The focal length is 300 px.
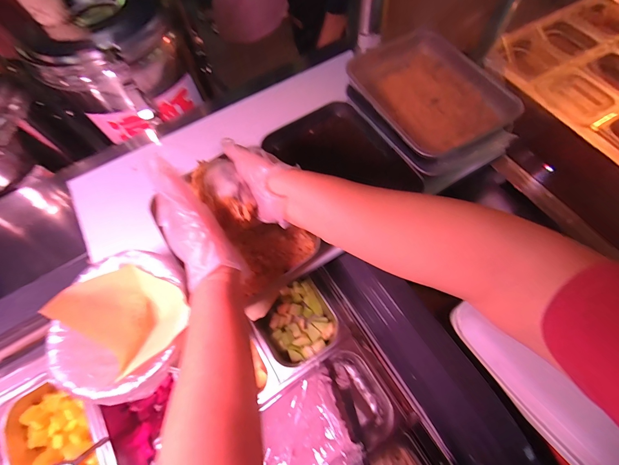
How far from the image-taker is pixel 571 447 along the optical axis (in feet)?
1.258

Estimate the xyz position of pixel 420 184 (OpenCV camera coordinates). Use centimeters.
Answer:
(18.0, -7.7, 48.1)

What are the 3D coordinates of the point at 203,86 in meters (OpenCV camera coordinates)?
(-0.268, -0.370, 0.754)

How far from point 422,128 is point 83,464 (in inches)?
34.78

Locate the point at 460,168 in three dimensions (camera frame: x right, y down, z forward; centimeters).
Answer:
(24.8, -10.4, 49.1)

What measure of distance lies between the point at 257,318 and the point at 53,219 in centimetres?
64.8

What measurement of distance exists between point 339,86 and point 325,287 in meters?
0.404

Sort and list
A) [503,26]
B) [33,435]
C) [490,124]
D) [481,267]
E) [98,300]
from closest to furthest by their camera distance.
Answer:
[481,267] → [98,300] → [490,124] → [33,435] → [503,26]

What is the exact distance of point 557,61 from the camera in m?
0.878

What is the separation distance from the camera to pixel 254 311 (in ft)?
1.468

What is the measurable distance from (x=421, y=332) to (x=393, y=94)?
396 mm

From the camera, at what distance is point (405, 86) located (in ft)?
1.700

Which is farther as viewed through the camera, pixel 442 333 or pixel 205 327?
pixel 442 333

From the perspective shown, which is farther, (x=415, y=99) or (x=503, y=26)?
(x=503, y=26)

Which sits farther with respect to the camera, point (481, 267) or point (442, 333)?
point (442, 333)

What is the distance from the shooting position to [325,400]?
1.898ft

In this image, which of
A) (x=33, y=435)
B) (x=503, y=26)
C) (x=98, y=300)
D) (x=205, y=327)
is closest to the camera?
(x=205, y=327)

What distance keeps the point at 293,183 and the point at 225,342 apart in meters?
0.172

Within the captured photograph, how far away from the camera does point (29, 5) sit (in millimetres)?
516

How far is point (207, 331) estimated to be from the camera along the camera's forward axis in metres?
0.289

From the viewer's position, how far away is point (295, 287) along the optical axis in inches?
27.16

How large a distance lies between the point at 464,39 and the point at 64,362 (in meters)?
1.210

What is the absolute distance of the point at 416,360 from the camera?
1.493 ft
